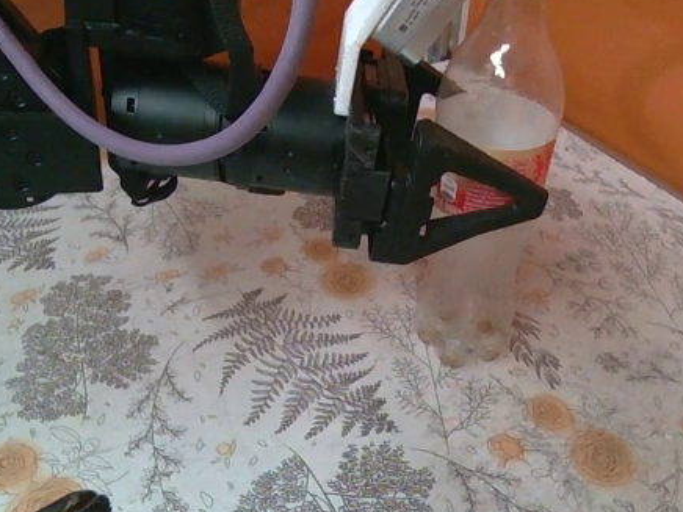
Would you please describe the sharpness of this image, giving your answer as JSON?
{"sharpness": "slightly soft, but the main objects are clear"}
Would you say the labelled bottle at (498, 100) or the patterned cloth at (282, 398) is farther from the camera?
the patterned cloth
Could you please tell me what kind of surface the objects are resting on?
A light surface with a botanical print
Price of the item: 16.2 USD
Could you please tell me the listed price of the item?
The listed price of the item is 16.2 USD.
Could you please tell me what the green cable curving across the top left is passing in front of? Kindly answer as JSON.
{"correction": "The cable is purple, not green", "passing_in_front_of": "black robotic arm parts"}
